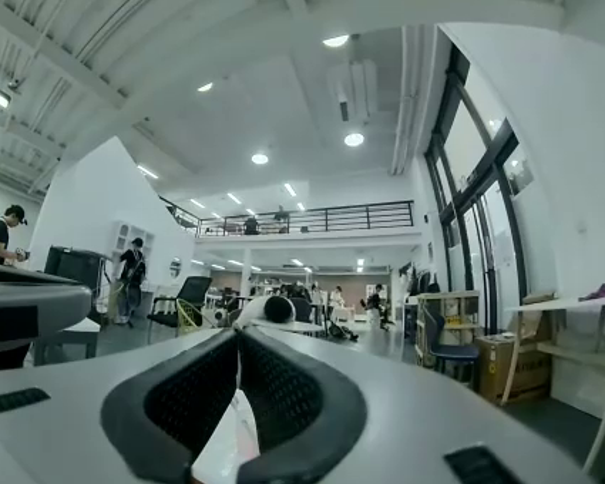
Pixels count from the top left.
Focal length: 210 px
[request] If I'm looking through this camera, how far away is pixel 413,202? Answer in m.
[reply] 6.1m
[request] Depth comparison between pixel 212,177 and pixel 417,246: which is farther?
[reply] pixel 212,177
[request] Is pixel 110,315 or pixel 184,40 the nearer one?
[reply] pixel 184,40
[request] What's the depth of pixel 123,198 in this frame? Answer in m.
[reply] 3.1m
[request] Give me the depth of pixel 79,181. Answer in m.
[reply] 2.1m
